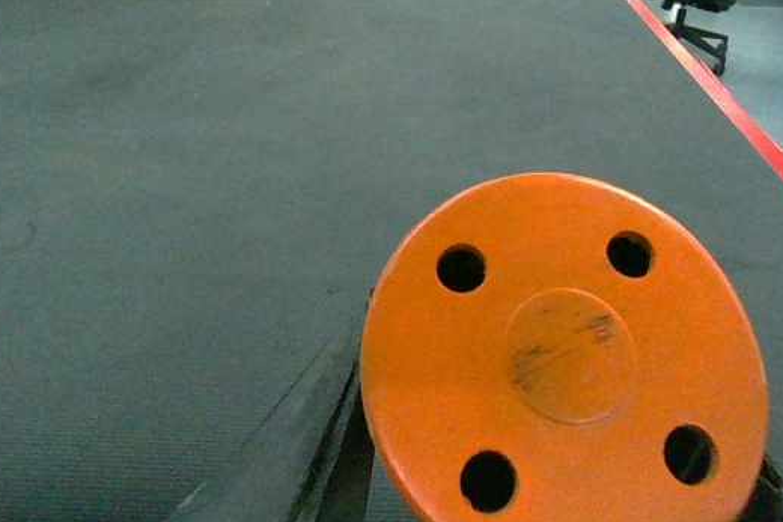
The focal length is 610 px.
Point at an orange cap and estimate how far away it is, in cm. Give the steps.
Pixel: (563, 354)
Endpoints: (363, 349), (758, 349)
Size in pixels = 758 - 363 = 395 px
Physical size ≈ 4.5 cm
Distance from the camera = focal length · physical size / size in pixels = 610 · 4.5 / 395 = 6.9 cm
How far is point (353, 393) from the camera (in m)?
0.074
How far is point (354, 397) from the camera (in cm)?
7.4
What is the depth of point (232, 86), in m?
0.737
